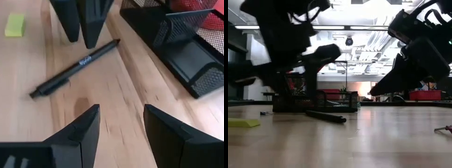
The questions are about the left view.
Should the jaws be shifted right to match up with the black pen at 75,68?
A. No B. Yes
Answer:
A
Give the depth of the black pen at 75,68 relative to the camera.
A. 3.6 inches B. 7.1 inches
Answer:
B
